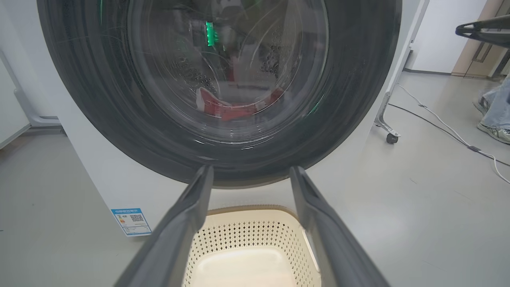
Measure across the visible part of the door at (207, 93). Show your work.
Real size ~ 43.3 cm
Edges: (69, 93), (378, 93)
Size in pixels = 378 - 69 = 309 px
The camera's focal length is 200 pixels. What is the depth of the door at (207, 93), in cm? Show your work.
Distance from the camera = focal length * real size / size in pixels = 200 * 43.3 / 309 = 28.0 cm
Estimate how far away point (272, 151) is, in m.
0.349
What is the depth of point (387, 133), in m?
1.041
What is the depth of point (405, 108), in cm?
141.8
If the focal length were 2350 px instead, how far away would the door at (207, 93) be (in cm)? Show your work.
Distance from the camera = focal length * real size / size in pixels = 2350 * 43.3 / 309 = 329.3 cm
